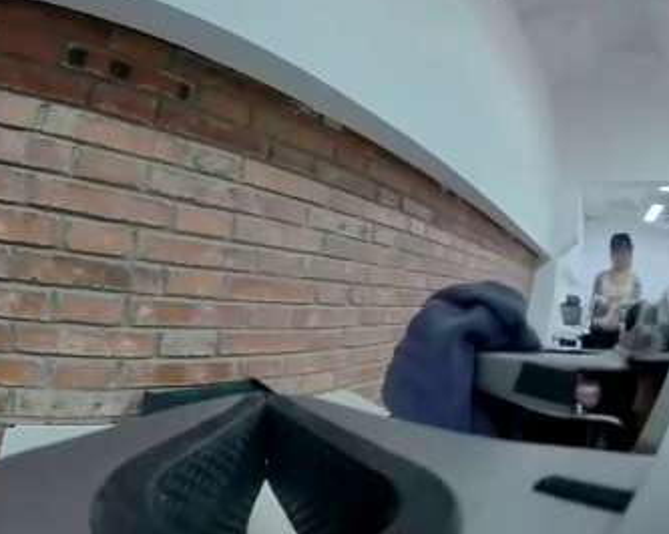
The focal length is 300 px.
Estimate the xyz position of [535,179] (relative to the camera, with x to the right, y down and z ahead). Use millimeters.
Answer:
(1279, -519, 1771)

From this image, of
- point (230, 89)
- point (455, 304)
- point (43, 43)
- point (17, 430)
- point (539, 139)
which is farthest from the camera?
point (539, 139)

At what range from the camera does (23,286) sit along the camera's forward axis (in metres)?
0.307

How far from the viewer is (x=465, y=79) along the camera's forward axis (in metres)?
0.949

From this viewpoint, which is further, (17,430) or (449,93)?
(449,93)

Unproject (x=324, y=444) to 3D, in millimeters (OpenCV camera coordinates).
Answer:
(-1, 51, 81)

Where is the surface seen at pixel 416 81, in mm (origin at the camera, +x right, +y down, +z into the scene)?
(233, -477, 722)

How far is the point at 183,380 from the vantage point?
1.704 feet

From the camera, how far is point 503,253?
179.9 cm

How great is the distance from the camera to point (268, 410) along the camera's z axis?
3.99 inches

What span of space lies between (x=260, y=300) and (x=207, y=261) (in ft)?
0.480

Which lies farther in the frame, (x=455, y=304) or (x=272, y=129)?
(x=272, y=129)

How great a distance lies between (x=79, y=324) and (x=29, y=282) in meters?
0.106

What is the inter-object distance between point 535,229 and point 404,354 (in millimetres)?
2098

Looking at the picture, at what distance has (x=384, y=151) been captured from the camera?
2.855 ft

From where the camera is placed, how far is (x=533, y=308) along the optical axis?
2576 mm

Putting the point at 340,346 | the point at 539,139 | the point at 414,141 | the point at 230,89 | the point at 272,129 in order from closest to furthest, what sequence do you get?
the point at 230,89 → the point at 272,129 → the point at 414,141 → the point at 340,346 → the point at 539,139

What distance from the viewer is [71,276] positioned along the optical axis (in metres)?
0.361

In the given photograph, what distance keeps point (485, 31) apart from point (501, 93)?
0.290m

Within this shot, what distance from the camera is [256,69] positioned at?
470mm

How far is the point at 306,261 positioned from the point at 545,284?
2663mm

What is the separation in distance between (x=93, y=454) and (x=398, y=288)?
3.190ft

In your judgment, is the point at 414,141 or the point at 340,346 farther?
the point at 340,346
